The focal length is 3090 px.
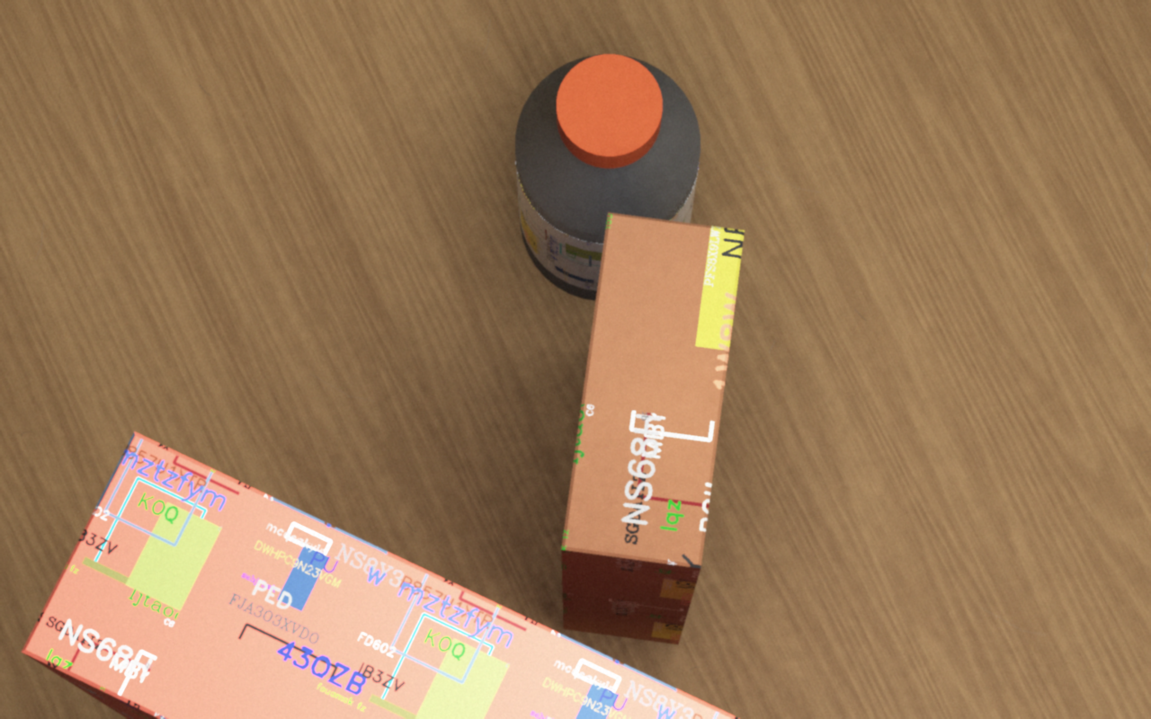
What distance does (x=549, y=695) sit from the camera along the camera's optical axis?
652mm

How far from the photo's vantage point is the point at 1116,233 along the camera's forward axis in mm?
999

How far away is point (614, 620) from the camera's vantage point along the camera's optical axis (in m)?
0.93

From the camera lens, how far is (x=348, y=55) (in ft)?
3.32

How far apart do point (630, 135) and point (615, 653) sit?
7.29 inches

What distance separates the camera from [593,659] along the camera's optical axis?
0.65 meters

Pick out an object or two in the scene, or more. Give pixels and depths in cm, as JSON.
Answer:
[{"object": "bottle", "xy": [601, 161], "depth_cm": 87.6}]

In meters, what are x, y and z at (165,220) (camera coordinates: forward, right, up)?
(1.000, -0.132, 0.045)

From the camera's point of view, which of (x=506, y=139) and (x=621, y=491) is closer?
(x=621, y=491)

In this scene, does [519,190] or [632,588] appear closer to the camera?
[632,588]

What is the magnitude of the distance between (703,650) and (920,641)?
0.224 feet

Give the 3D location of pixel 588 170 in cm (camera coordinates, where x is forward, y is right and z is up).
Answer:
(88.8, 0.4, 5.4)

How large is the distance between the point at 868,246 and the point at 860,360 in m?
0.04

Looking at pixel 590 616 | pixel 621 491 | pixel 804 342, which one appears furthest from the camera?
pixel 804 342

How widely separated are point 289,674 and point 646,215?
285 mm

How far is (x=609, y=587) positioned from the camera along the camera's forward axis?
0.86m

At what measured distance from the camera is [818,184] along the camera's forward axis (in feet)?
3.29

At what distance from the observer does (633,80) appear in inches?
34.43
